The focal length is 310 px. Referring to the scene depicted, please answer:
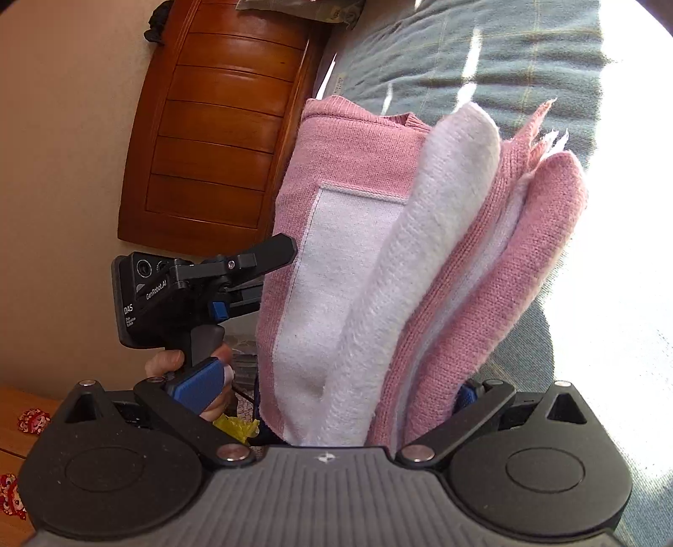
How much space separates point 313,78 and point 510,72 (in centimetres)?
83.2

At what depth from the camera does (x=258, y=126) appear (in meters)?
0.867

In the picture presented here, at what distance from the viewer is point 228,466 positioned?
0.179ft

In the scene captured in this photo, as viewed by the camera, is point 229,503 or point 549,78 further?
point 549,78

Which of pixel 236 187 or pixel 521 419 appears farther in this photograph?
pixel 236 187

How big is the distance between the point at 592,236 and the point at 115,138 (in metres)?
1.149

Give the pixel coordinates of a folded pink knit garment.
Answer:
(349, 160)

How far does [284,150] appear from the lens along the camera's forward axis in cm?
91.9

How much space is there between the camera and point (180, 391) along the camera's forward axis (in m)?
0.094

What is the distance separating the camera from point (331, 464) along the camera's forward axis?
5.6 cm

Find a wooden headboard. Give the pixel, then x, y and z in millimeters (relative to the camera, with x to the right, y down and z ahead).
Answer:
(218, 126), at (-326, -479, 833)

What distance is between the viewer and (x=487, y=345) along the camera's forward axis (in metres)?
0.098

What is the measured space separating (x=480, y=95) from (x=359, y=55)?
0.387m

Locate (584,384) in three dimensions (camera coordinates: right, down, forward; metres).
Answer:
(0.147, 0.057, 0.126)

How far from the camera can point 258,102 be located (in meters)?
0.834

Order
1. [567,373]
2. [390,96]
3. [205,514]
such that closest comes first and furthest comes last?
[205,514] → [567,373] → [390,96]

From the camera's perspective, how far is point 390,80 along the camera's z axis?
37.5 cm

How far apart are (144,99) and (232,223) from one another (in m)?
0.517

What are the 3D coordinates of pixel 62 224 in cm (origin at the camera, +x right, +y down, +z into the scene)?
(-94.0, -21.5, 81.2)
